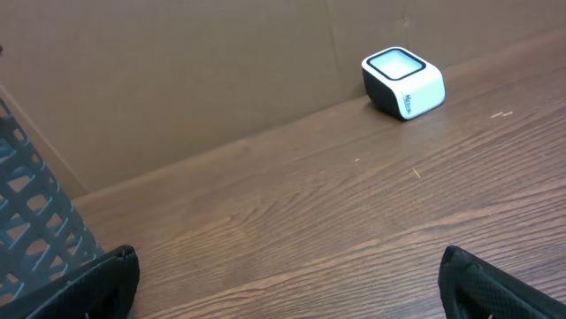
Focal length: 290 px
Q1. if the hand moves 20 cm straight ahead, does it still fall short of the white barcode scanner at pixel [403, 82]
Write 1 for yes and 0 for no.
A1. 1

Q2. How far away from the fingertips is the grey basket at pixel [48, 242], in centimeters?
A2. 21.5 cm away.

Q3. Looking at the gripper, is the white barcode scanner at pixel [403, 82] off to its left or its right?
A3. Looks like right.

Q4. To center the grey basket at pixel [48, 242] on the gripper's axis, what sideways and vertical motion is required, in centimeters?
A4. It's 17.7 cm left and 7.8 cm down in the gripper's frame.

